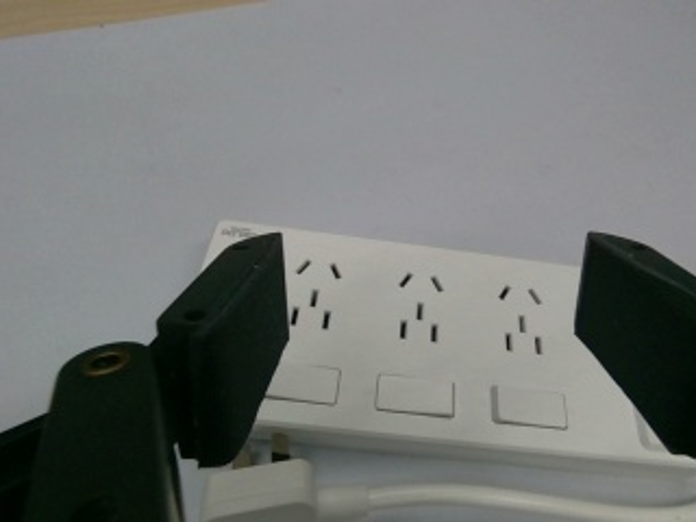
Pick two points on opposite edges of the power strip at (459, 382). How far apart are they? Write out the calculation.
Physical size ≈ 8.6 cm
Edges: (450, 456), (475, 255)
Size in pixels = √((475 − 450)² + (456 − 255)²) = 203 px
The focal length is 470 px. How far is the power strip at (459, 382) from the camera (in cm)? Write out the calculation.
Depth = focal length × physical size ÷ size in pixels = 470 × 8.6 ÷ 203 = 19.9 cm
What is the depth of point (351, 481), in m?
0.180
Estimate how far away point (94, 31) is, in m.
0.303
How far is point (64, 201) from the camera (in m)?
0.233
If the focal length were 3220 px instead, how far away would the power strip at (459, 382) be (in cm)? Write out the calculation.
Depth = focal length × physical size ÷ size in pixels = 3220 × 8.6 ÷ 203 = 136.4 cm
